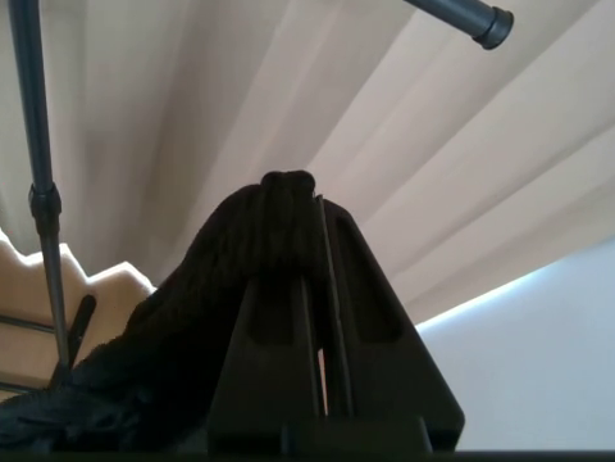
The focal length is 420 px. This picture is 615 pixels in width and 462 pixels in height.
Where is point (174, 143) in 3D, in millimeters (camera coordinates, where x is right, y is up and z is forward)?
(-259, 171, 790)

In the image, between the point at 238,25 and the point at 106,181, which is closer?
the point at 238,25

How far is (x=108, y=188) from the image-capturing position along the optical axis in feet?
2.995

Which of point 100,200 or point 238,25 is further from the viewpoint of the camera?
point 100,200

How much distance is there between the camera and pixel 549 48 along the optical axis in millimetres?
538

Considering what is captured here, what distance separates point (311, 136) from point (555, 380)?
2.294 ft

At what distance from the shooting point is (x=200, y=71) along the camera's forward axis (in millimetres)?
644

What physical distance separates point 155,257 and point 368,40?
2.746 feet

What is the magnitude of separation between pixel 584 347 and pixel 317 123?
69.1 cm

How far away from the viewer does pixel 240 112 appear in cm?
70.4

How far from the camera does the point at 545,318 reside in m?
0.949

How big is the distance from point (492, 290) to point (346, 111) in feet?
2.160

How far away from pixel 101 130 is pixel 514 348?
1000 millimetres

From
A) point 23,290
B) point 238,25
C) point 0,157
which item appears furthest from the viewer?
point 23,290

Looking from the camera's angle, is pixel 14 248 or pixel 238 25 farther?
pixel 14 248

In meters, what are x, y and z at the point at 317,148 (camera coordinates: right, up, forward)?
(0.015, 0.152, 0.768)

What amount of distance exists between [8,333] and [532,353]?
4.185 feet

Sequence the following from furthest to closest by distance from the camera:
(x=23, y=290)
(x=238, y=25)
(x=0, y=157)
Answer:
(x=23, y=290), (x=0, y=157), (x=238, y=25)

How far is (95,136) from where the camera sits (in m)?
0.781

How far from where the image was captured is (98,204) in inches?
37.82

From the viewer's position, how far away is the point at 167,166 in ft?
2.784

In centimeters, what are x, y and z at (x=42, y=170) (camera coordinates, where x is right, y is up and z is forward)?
(-27.2, 6.3, 40.5)

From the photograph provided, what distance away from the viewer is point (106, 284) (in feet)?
3.937
